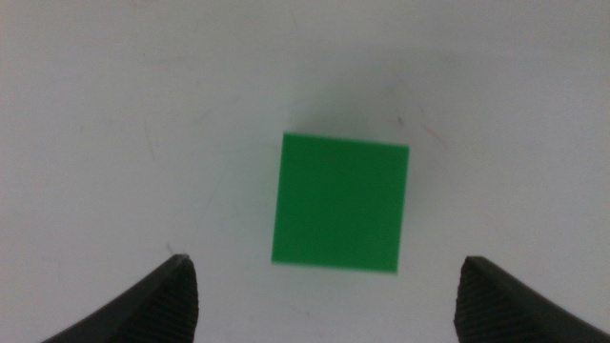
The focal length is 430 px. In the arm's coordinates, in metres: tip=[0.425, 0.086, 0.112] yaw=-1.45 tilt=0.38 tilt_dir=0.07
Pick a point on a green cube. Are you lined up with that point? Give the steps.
Green cube: pixel (340, 202)
Going straight down, the gripper lands at: (319, 254)
Gap right in the image ~ 0.007 m
Gap up in the image ~ 0.020 m
Image right, in the arm's axes = (cos(yaw), sin(yaw)) = (cos(-1.45), sin(-1.45)) = (0.121, -0.993)
Image up, in the arm's axes = (-sin(yaw), cos(yaw)) = (0.993, 0.121)
Move = gap right * image right + gap up * image up = 0.007 * (0.121, -0.993) + 0.020 * (0.993, 0.121) = (0.021, -0.005) m
Goal = tip + move = (0.425, 0.086) + (0.021, -0.005) = (0.446, 0.081) m
Distance to move = sqrt(0.021**2 + (-0.005)**2) = 0.022 m
Lined up (within 0.02 m)? 0.022 >= 0.02, so no
